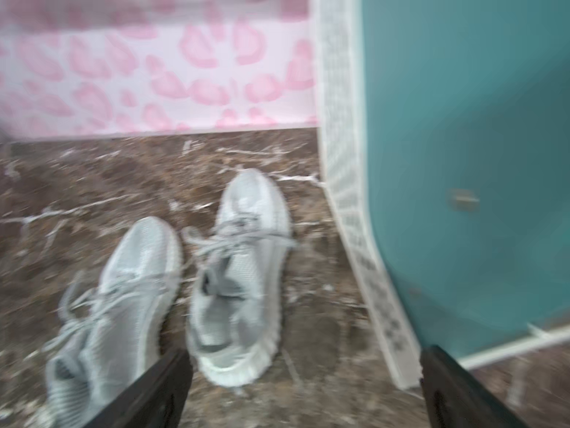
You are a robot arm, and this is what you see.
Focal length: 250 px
If the hand keeps moving straight where it points, how far until the fingertips are level with the shoe @ <234, 308>? Answer in a sentence.
The shoe @ <234, 308> is 11.3 cm ahead.
What direction, left or right, puts the gripper in line with the shoe @ <234, 308>? Tell me briefly.
Confirmed: left.
